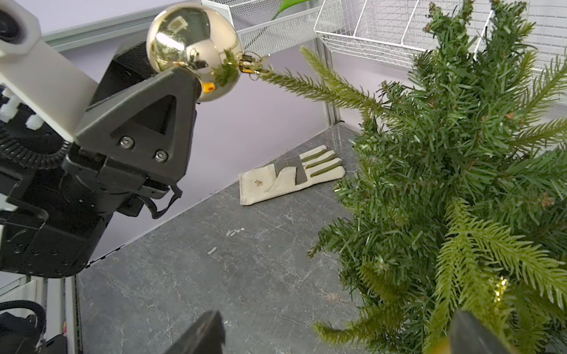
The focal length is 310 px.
From where the camera stands, is the surface at <316, 205> or the surface at <520, 199> closer?
The surface at <520, 199> is nearer the lens.

Compute the depth of the surface at <116, 188> in camera coordinates. Give it in inches.
I'd estimate 8.2 inches.

Is it more than 25 inches from the camera to the surface at <219, 173>? Return a boolean.
true

Depth of the surface at <177, 16> from the viewer (inches)?
7.2 inches.

depth of the surface at <199, 290>
Give it in inches.
Approximately 23.0 inches.

